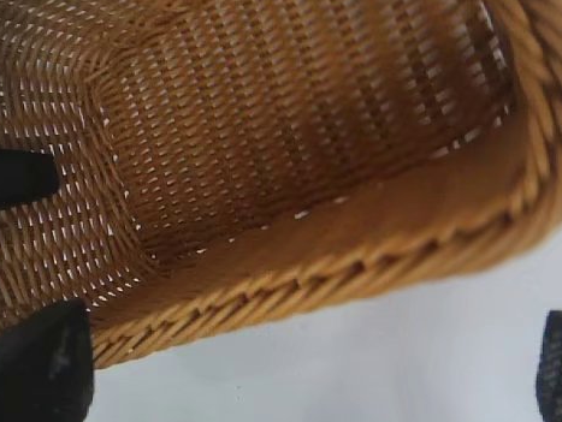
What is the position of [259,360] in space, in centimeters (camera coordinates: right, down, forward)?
(-1.3, 9.2, 37.8)

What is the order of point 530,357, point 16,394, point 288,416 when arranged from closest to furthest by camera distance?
point 16,394 → point 530,357 → point 288,416

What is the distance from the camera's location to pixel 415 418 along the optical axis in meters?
0.317

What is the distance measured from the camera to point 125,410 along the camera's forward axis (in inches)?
18.33

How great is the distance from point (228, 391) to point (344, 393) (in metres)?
0.090

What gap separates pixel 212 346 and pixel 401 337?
13.8 centimetres

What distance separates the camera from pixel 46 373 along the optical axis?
0.338 feet

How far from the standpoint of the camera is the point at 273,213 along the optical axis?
33.5 cm

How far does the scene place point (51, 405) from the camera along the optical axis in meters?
0.106

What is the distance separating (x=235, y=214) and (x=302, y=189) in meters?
0.049

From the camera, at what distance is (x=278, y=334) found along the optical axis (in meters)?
0.368

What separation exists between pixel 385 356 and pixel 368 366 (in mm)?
12

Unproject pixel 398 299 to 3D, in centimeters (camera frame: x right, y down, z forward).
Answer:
(6.2, 4.7, 31.8)

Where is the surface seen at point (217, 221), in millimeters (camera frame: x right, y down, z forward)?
(-37, 6, 357)

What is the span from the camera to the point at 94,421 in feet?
1.610

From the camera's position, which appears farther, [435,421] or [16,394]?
[435,421]

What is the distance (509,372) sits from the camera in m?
0.286

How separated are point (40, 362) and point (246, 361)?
293 mm

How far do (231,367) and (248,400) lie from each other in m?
0.023

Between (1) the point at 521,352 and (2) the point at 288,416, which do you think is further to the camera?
(2) the point at 288,416

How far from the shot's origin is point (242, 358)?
38.7 centimetres

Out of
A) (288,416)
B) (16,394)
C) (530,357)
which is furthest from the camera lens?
(288,416)

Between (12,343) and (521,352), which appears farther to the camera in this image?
(521,352)
